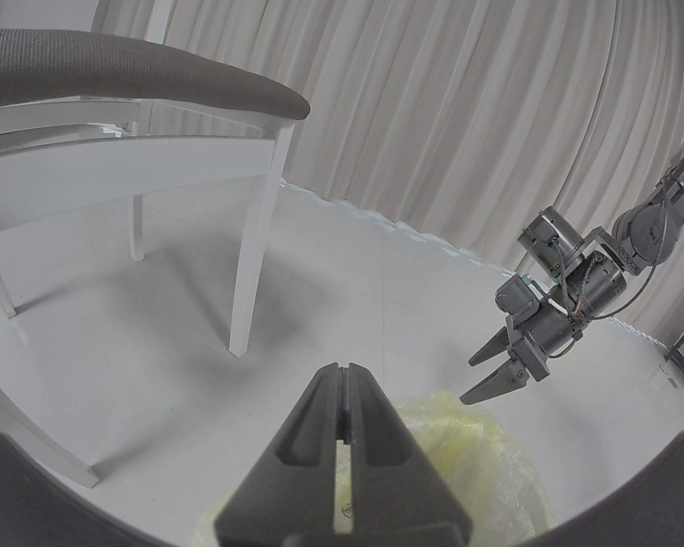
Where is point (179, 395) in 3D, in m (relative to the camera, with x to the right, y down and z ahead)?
(-0.263, 0.208, 0.349)

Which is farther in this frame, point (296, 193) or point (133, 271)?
point (296, 193)

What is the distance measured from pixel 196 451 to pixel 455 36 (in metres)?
1.68

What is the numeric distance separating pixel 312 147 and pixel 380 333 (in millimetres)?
1012

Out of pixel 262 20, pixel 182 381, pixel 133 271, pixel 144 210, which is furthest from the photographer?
pixel 262 20

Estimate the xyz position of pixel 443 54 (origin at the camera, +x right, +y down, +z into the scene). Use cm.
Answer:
(50.9, -104.9, 88.2)

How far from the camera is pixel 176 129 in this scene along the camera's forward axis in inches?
47.58

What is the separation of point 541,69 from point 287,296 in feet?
5.19

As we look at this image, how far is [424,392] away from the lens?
0.53 meters

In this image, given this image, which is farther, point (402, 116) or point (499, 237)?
point (499, 237)

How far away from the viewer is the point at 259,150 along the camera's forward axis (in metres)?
0.23

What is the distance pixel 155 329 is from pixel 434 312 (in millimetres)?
767

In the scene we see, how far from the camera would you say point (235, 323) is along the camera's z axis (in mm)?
408

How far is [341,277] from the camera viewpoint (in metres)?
0.79

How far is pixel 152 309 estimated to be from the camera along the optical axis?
444 millimetres

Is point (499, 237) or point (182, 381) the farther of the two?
point (499, 237)

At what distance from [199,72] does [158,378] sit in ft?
1.47

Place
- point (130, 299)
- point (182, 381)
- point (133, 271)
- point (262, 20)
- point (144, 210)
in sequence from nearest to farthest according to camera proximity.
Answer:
point (182, 381) < point (130, 299) < point (133, 271) < point (144, 210) < point (262, 20)

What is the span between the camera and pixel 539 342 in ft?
0.82

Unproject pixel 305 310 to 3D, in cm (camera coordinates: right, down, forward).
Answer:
(-8.9, 9.4, 61.9)

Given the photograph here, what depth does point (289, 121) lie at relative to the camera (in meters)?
0.25

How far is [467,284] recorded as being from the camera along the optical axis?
1.06 m

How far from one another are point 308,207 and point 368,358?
32.89 inches
